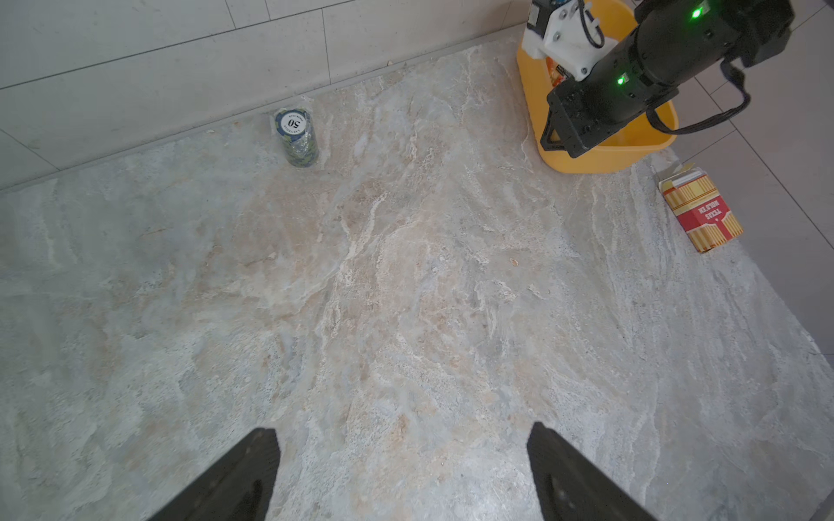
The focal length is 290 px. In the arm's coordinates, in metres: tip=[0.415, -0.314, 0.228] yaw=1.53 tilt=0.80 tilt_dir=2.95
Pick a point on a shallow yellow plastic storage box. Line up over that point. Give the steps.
Shallow yellow plastic storage box: pixel (606, 158)
Spot straight below the gripper: (374, 392)
Error right in the image ≈ 0.267 m
Error up in the image ≈ 0.247 m
Image right, in the arm's axes = (cos(yaw), sin(yaw)) = (cos(1.53), sin(1.53)) = (0.041, 0.999)
Image up, in the arm's axes = (-sin(yaw), cos(yaw)) = (-0.999, 0.041)
Move = error right × image right + error up × image up = 0.267 × (0.041, 0.999) + 0.247 × (-0.999, 0.041) = (-0.236, 0.277) m
Target = tip + move = (0.415, -0.314) + (-0.236, 0.277) = (0.179, -0.037) m
Distance to move = √((-0.236)² + 0.277²) = 0.364 m
Lined up before moving (within 0.02 m)? 0.364 ≥ 0.02, so no
